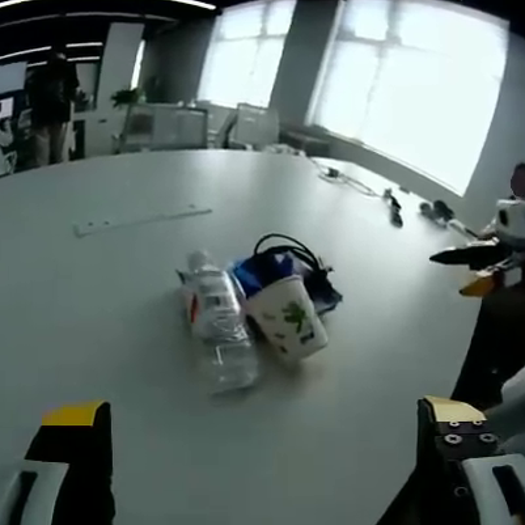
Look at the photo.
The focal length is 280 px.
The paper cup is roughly 2 inches across.
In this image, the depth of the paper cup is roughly 11 inches.
